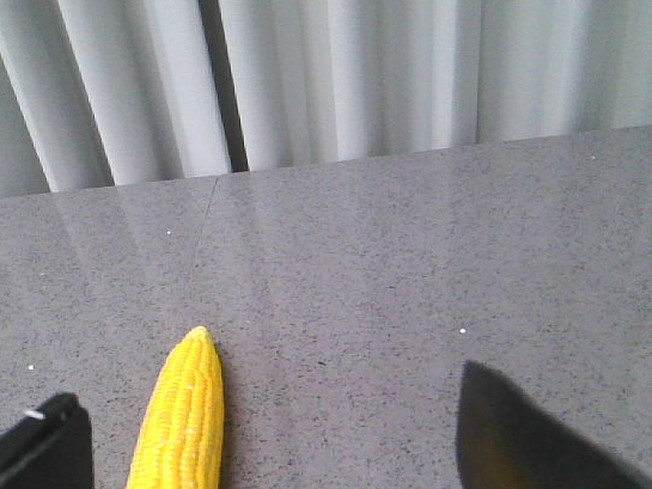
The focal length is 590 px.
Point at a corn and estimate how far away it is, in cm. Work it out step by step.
Location: (181, 451)
Endpoints: (137, 443), (221, 456)
Size in the image = √((221 − 137)² + (456 − 443)²) = 85 px
Actual size ≈ 4.8 cm
Depth = focal length × actual size / size in the image = 590 × 4.8 / 85 = 33.3 cm
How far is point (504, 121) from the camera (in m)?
0.706
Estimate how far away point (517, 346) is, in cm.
41.6
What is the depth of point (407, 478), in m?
0.340
